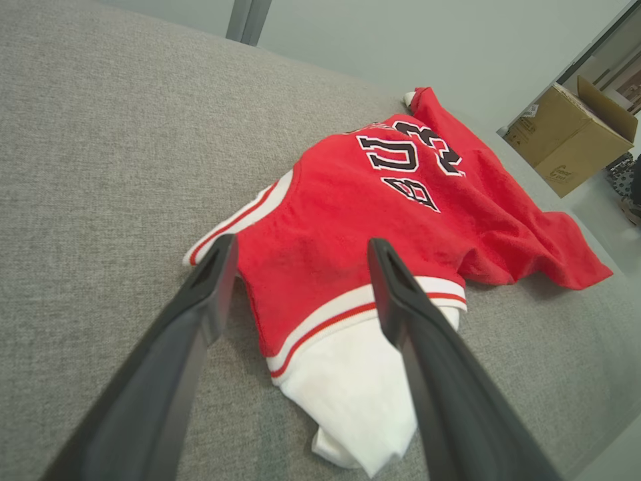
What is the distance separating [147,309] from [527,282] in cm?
29.6

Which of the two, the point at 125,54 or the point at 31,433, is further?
the point at 125,54

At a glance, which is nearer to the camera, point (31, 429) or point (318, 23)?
point (31, 429)

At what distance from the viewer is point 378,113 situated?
0.361 meters

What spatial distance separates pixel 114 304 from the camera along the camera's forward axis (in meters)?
0.127

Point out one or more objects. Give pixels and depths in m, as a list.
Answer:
- cardboard box (566,143): 0.994 m

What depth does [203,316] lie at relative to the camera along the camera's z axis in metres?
0.076

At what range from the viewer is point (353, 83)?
387 millimetres

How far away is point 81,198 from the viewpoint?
0.470ft

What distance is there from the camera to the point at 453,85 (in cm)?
86.0

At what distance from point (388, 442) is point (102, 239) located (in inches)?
5.84

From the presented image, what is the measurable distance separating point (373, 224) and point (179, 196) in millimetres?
111

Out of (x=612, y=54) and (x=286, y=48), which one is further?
(x=612, y=54)

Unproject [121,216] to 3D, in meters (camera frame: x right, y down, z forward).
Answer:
(-0.095, -0.011, 0.148)

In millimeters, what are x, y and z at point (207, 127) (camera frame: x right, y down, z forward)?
(-75, -76, 211)

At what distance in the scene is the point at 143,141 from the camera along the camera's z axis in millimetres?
179

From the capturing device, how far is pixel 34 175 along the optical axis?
137mm

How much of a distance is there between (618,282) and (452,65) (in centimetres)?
62.3
